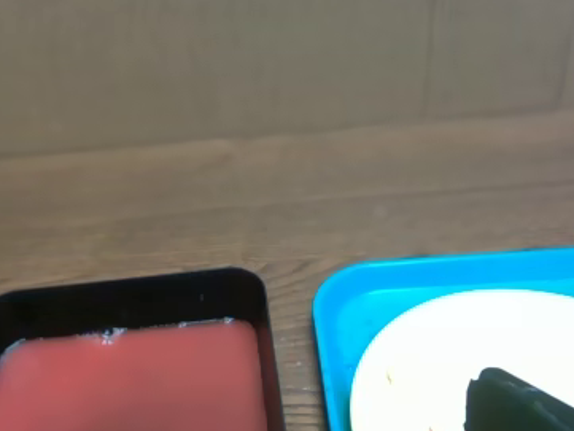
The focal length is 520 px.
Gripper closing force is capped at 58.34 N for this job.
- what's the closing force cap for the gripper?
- The gripper closing force is capped at 58.34 N.
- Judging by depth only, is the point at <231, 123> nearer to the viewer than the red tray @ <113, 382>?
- No
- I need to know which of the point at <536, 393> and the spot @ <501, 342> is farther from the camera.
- The spot @ <501, 342>
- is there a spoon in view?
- no, none in view
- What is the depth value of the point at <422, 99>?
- Roughly 0.61 metres
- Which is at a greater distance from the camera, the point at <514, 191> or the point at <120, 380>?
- The point at <514, 191>
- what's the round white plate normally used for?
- It's normally used for holding or serving food.
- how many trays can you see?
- two trays
